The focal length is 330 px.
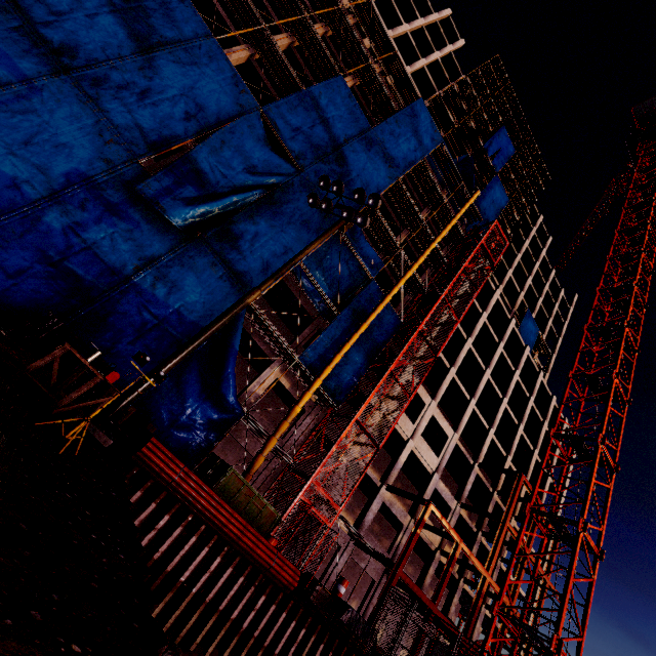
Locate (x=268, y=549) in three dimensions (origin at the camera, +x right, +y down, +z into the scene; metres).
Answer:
(-1.87, 6.93, 10.24)

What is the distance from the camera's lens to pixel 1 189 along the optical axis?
12.1m

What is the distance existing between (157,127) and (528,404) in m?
40.3

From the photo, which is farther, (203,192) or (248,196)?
(248,196)

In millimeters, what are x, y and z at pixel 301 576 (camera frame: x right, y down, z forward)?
(-860, 8182, 10797)

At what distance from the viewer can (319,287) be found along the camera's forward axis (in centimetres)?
1972

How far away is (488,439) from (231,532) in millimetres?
28015

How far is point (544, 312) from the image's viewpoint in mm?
50594

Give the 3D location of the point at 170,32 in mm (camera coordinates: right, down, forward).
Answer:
(-7825, -14707, 16312)

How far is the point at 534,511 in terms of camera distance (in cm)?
1703

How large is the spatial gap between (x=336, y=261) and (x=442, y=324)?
9333mm

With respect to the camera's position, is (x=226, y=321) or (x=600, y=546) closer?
(x=226, y=321)

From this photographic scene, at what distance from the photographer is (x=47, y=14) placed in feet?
44.3

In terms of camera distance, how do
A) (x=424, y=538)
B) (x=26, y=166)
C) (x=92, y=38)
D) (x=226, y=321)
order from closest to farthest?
(x=226, y=321)
(x=26, y=166)
(x=92, y=38)
(x=424, y=538)

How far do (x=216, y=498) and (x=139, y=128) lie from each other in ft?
52.6

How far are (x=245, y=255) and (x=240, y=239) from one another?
886mm

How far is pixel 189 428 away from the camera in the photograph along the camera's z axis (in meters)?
14.6

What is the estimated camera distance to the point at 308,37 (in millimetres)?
22562

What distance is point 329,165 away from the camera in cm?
2120

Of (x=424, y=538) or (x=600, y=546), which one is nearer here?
(x=600, y=546)

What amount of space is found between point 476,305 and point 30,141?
33579 millimetres

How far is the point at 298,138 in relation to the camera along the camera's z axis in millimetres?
20062

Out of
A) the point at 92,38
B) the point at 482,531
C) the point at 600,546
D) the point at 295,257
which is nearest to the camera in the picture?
the point at 295,257
